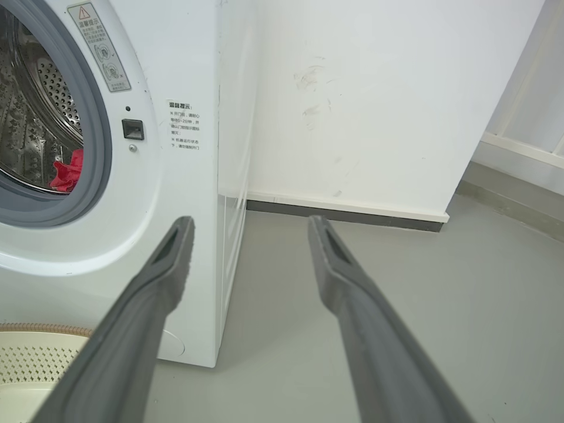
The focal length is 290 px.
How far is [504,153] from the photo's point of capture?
1.397 m

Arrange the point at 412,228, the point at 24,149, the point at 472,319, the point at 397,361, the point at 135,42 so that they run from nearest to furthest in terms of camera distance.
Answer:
the point at 397,361, the point at 135,42, the point at 24,149, the point at 472,319, the point at 412,228

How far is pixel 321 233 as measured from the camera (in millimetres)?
104

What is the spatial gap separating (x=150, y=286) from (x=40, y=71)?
2.753ft

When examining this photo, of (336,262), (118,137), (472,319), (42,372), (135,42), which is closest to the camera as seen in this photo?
(336,262)

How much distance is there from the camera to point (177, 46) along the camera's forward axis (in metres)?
0.243

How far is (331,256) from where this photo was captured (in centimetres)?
9.4

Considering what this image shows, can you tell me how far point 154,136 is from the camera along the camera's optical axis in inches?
12.07

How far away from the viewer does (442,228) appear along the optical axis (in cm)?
109.7

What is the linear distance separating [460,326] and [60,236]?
2.841 feet

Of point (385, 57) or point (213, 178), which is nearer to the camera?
point (213, 178)

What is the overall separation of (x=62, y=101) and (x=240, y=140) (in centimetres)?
51.0

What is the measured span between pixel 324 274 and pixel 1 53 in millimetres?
775

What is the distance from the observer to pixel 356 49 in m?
0.782

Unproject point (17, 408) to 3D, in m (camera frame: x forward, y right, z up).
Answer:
(0.437, -0.459, -0.348)

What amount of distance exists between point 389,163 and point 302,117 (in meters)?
0.310

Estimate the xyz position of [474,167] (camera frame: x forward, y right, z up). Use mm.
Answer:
(1435, 887, 204)

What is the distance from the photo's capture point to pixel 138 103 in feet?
0.945

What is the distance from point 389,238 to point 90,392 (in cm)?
103.1

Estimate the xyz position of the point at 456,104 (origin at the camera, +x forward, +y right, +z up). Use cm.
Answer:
(85.4, 48.3, 29.8)

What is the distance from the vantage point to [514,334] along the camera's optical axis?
74.3cm

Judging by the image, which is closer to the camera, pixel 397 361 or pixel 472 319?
pixel 397 361

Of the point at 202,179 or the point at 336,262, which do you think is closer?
the point at 336,262
